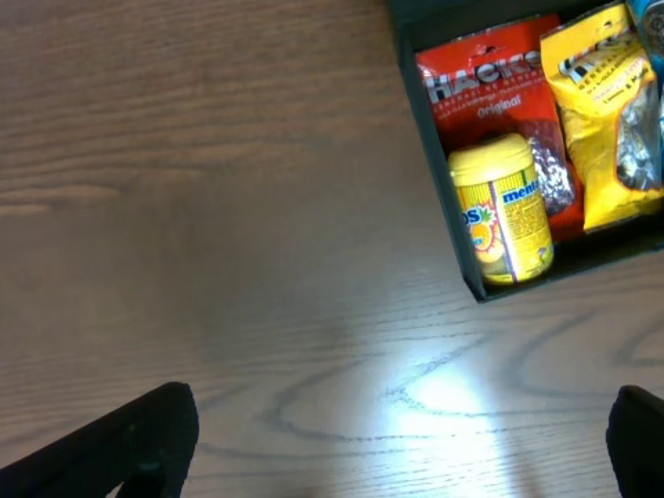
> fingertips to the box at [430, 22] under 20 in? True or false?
True.
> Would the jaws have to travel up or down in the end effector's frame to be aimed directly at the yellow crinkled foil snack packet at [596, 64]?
Up.
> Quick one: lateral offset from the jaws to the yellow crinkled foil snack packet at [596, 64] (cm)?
Right by 13.4 cm.
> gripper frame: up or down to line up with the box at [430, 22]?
Up.
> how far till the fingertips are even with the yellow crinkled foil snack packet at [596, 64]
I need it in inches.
10.1 in.
